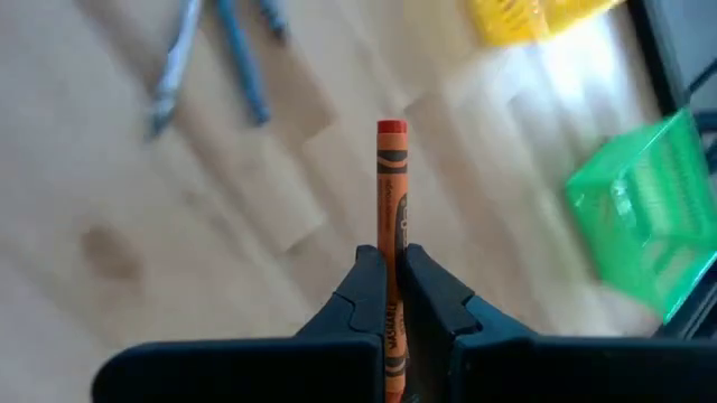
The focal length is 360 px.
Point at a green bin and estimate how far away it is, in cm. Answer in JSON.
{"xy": [641, 200], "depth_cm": 37.6}
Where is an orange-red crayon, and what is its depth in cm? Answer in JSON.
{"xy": [392, 128], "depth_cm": 9.9}
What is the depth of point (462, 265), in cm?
29.0
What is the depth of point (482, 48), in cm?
28.6
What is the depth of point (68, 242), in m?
0.18
